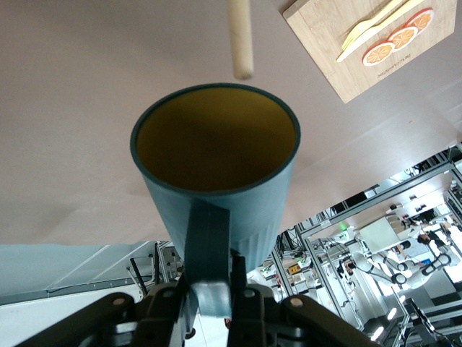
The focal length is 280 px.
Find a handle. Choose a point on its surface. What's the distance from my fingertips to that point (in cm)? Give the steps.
Where the fingertips would meet: pixel (215, 282), depth: about 16.4 cm
Handle: pixel (234, 14), depth: about 37.4 cm
Ahead = object depth - fingertip depth = 37.4 - 16.4 = 21.0 cm
Right of the fingertips: about 1.3 cm
Down from the fingertips: about -28.1 cm
Straight-line distance = sqrt(ahead^2 + right^2 + down^2) = sqrt(21.0^2 + 1.3^2 + (-28.1)^2) = 35.1 cm
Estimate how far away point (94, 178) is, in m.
0.611
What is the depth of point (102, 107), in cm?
44.9
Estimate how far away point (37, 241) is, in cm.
77.7
